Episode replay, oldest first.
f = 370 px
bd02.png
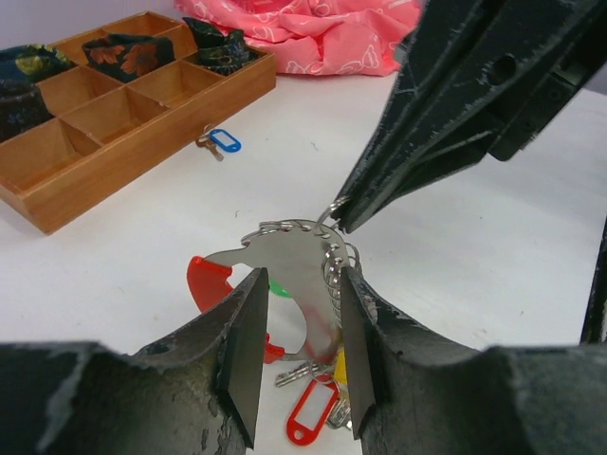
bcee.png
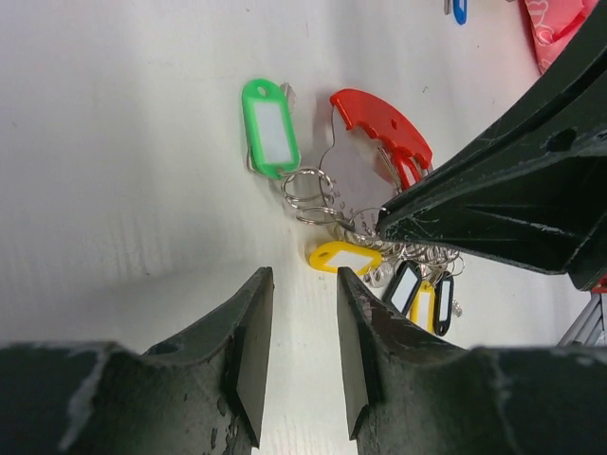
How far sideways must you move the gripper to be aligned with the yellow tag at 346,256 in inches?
Right: 0.9 inches.
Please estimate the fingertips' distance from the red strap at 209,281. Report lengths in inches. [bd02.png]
2.2 inches.
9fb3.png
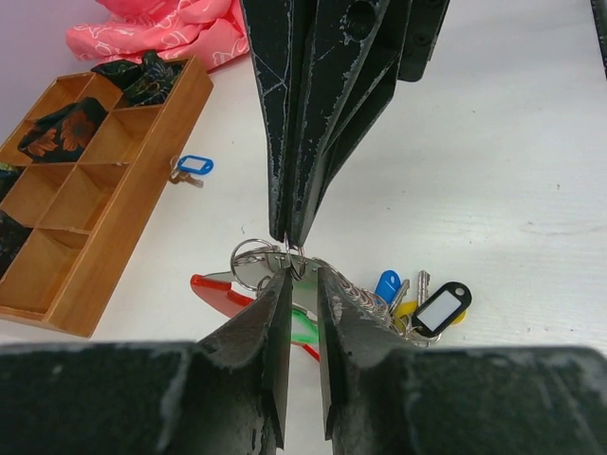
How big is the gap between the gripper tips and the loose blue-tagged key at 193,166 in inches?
12.3 inches.
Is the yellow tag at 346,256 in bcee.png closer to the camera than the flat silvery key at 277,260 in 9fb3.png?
No.
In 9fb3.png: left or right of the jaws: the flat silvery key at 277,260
Left.
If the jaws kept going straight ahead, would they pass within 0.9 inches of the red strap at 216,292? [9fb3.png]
No.
